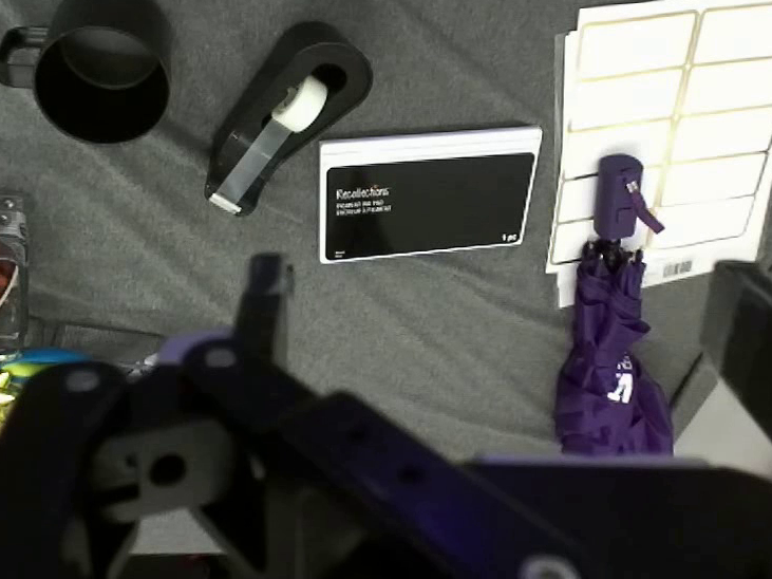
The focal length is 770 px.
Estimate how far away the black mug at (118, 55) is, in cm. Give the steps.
Real span ≈ 10.3 cm
Edge pixels: (38, 106), (167, 25)
Apparent span = √((167 - 38)² + (106 - 25)²) = 152 px
Distance = focal length × real span / apparent span = 770 × 10.3 / 152 = 52.2 cm
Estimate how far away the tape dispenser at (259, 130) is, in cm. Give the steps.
Real span ≈ 16.2 cm
Edge pixels: (205, 185), (348, 41)
Apparent span = √((348 - 205)² + (185 - 41)²) = 203 px
Distance = focal length × real span / apparent span = 770 × 16.2 / 203 = 61.4 cm
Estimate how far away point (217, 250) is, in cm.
69.2
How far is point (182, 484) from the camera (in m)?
0.12
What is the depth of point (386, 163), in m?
0.67
